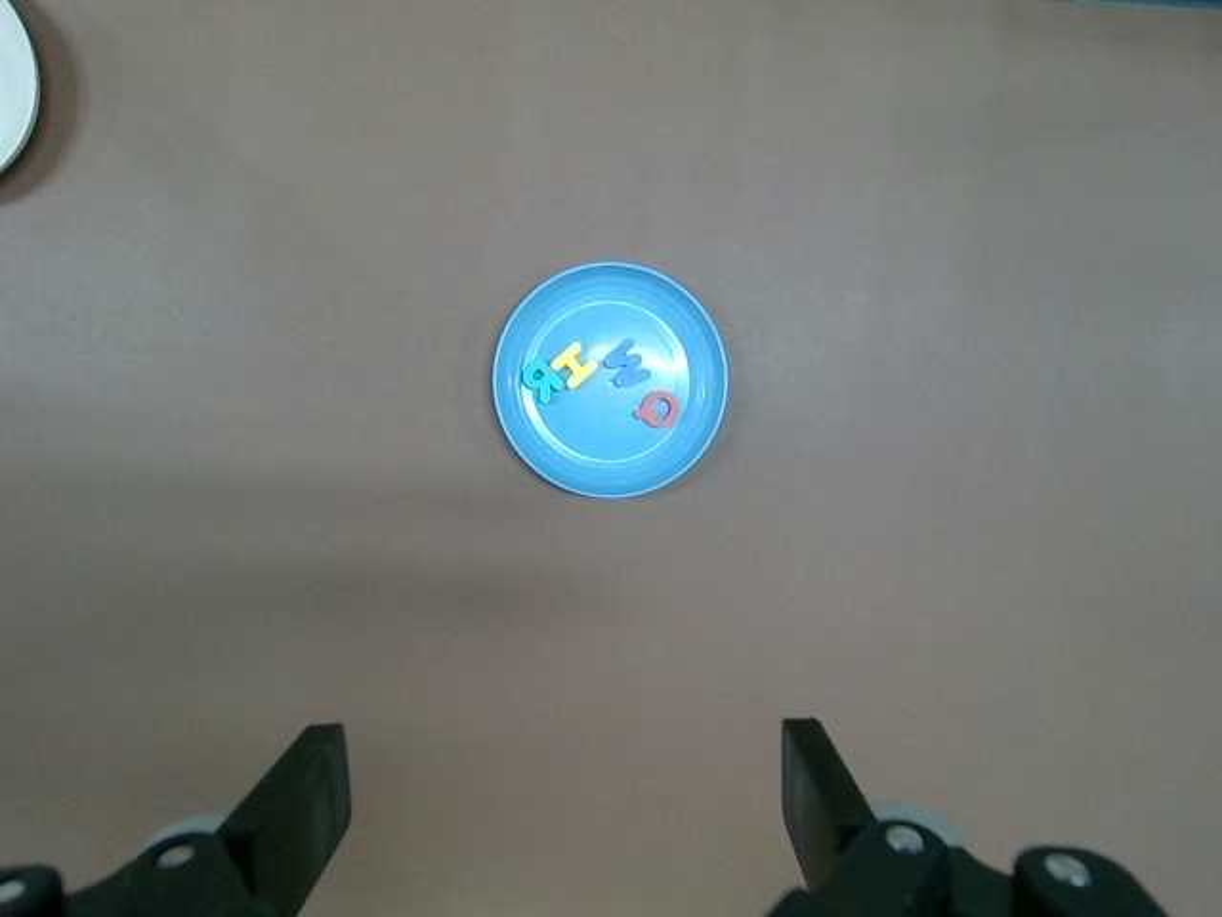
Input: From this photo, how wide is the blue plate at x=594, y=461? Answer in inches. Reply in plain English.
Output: The blue plate at x=594, y=461 is approximately 7.9 in in width.
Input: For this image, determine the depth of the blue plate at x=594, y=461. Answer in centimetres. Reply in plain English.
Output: The camera is separated from the blue plate at x=594, y=461 by 64.3 cm.
